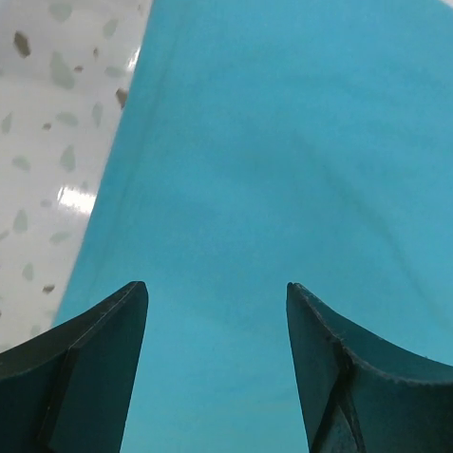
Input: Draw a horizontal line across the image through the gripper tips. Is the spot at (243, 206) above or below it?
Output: above
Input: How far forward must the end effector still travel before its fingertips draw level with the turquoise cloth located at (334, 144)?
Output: 133 mm
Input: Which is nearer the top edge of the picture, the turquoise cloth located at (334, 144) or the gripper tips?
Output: the turquoise cloth located at (334, 144)
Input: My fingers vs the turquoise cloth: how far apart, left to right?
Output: 78 mm right
